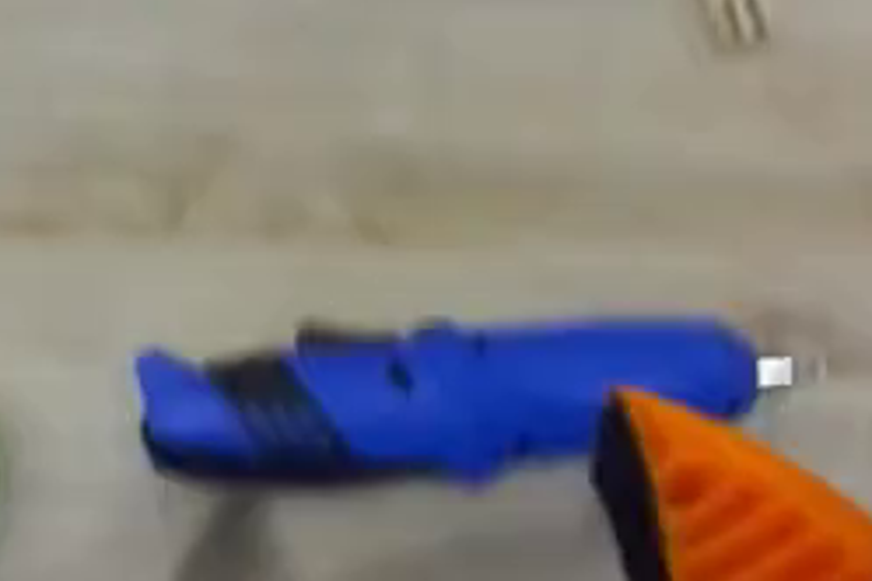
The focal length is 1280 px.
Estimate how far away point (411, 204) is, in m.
0.471
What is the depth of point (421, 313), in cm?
46.1
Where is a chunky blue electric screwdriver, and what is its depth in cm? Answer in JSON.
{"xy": [450, 400], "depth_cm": 41.0}
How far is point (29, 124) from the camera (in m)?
0.484
